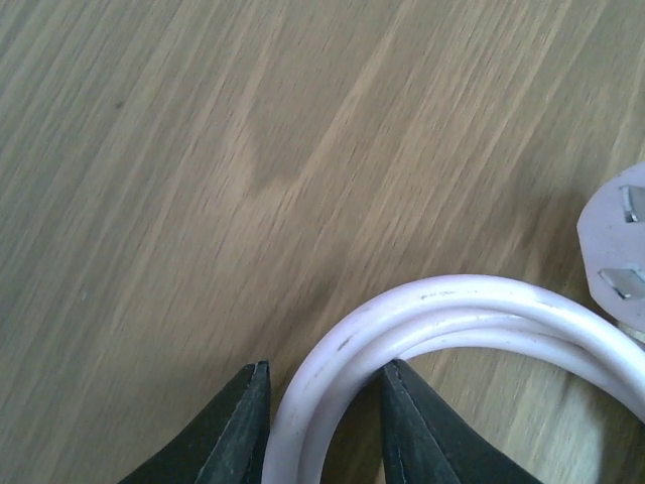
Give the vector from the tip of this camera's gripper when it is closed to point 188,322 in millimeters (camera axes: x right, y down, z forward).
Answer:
(-36, -14, 9)

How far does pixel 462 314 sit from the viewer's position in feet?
0.280

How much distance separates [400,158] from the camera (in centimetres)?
10.5

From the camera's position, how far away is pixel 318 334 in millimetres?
101

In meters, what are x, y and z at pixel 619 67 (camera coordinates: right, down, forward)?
(0.079, -0.047, 0.104)

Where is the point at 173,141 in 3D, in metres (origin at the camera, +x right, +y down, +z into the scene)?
(-0.042, -0.030, 0.112)

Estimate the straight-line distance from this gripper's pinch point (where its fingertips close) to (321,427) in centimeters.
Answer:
1.4

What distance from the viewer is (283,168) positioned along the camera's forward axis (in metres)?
0.108

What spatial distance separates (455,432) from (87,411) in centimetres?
9.3

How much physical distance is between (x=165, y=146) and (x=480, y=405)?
108 millimetres

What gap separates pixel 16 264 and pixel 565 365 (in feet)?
0.481

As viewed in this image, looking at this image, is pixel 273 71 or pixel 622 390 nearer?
pixel 622 390

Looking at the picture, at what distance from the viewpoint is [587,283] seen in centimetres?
9.7

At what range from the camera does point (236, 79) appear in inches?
4.44

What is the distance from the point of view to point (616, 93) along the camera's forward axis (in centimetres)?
10.3

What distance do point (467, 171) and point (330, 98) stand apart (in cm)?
4.2

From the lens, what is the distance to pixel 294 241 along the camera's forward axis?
0.344ft

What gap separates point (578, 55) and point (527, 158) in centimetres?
3.2

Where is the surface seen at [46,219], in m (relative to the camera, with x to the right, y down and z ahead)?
(-0.079, -0.008, 0.112)

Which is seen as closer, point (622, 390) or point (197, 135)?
point (622, 390)

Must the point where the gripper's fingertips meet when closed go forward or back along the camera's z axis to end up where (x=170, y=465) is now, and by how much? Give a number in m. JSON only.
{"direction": "back", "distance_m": 0.039}

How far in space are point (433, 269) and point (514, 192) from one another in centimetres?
2.9

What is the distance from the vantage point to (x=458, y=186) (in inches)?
4.06

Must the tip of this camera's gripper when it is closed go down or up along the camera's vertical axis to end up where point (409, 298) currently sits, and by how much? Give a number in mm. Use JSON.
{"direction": "up", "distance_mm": 23}
